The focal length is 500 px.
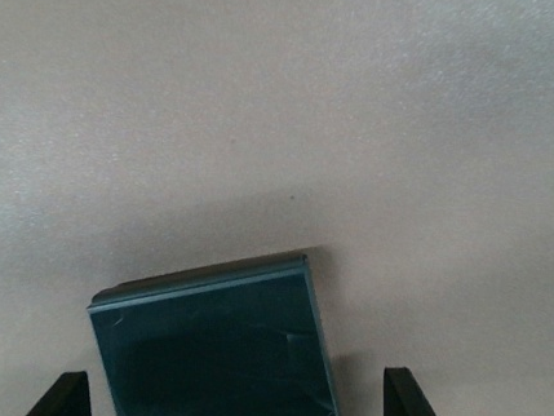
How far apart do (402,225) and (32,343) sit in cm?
13.8

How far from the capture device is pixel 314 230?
167 mm

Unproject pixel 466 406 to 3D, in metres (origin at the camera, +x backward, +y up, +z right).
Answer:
(-0.171, -0.067, 0.065)

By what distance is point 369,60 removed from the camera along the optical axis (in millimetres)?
157

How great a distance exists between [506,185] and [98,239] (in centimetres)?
13.7

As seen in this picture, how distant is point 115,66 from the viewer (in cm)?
16.4

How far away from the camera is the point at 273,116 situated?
16.2 cm

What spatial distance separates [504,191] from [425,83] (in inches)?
1.69

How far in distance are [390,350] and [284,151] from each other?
7.6 cm

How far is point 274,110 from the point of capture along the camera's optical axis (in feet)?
0.531

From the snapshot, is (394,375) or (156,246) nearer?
(394,375)

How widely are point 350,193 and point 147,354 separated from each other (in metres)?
0.083

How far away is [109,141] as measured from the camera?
6.60 inches

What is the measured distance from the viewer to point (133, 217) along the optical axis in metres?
0.171

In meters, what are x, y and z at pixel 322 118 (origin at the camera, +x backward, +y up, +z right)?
(-0.161, 0.029, 0.015)

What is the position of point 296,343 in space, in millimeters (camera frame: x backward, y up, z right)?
(-154, -41, 6)

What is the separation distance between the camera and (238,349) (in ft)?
0.511

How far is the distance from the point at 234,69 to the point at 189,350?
0.091 meters

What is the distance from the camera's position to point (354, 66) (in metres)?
0.158

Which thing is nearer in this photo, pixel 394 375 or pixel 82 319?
pixel 394 375

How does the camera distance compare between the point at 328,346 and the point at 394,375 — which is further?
the point at 328,346
